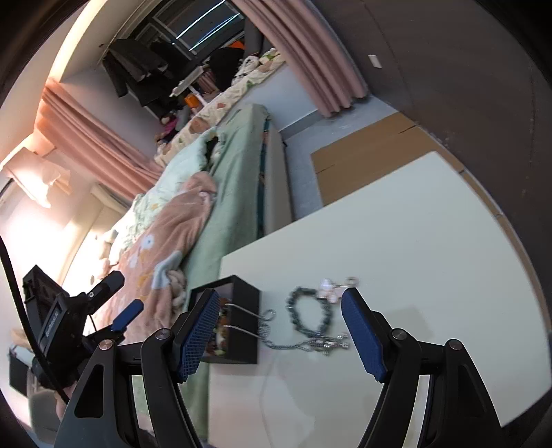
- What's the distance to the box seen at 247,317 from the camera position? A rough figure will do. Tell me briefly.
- Approximately 266 mm.
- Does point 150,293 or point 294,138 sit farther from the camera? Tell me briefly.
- The more distant is point 294,138.
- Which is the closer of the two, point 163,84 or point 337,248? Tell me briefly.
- Point 337,248, by the look of it.
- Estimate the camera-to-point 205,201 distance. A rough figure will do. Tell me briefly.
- It's about 618 mm away.
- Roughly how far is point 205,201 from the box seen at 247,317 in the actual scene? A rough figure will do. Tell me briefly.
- Looks like 452 mm.
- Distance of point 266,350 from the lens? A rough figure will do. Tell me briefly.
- About 251 mm.
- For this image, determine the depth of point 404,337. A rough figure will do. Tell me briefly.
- Point 404,337 sits about 62 mm away.
